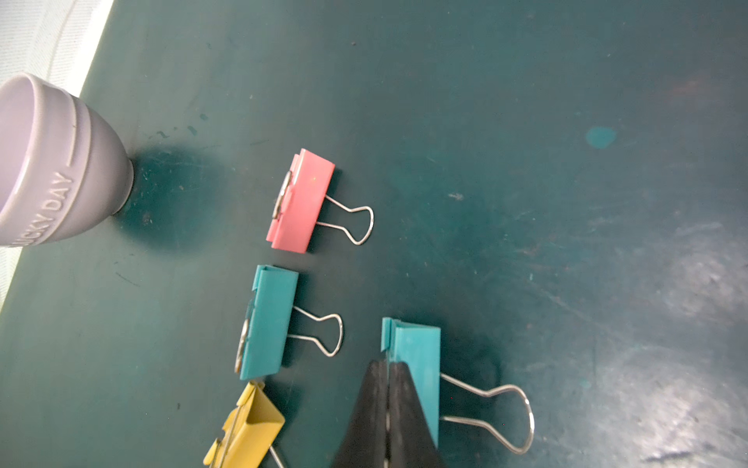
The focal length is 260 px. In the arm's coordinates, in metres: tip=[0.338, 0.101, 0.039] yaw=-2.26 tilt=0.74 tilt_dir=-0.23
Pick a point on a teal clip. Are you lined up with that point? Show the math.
Teal clip: pixel (417, 356)
Where the gripper would land if lowered straight down: (406, 356)
Offset right in the picture ≈ 0.014 m
Offset up in the picture ≈ 0.009 m
Picture right, in the arm's axes = (cos(yaw), sin(yaw)) = (cos(-2.26), sin(-2.26)) = (-0.636, -0.772)
Picture up, in the arm's axes = (-sin(yaw), cos(yaw)) = (0.772, -0.636)
Move = offset right × picture right + offset up × picture up = 0.014 × (-0.636, -0.772) + 0.009 × (0.772, -0.636) = (-0.002, -0.017) m
Goal = tip + move = (0.338, 0.101) + (-0.002, -0.017) = (0.336, 0.084) m
Length of the move = √((-0.002)² + (-0.017)²) = 0.017 m
Lined up (within 0.02 m)? 0.017 < 0.02, so yes
